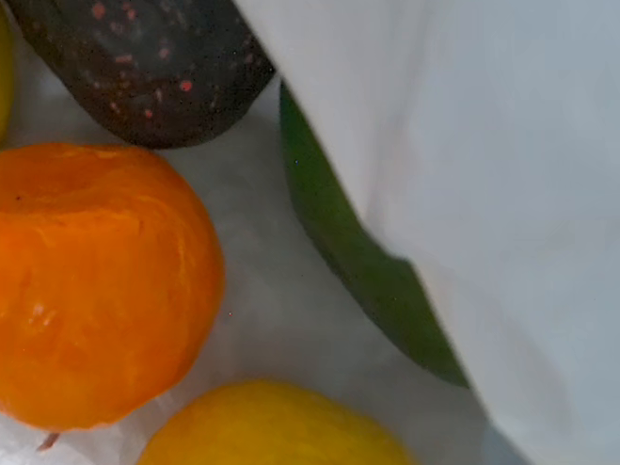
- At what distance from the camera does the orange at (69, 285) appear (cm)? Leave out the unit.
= 11
